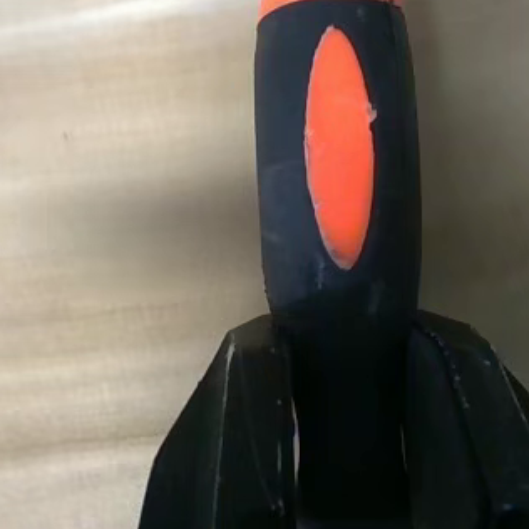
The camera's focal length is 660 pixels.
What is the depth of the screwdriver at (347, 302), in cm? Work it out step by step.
True span ~ 2.0 cm
Endpoints: (270, 306), (415, 300)
Span in pixels = sqrt((415 - 270)**2 + (306 - 300)**2) = 145 px
Depth = focal length * true span / span in pixels = 660 * 2.0 / 145 = 9.1 cm
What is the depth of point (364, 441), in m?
0.09
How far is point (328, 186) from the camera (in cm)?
8.6
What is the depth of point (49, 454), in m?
0.12
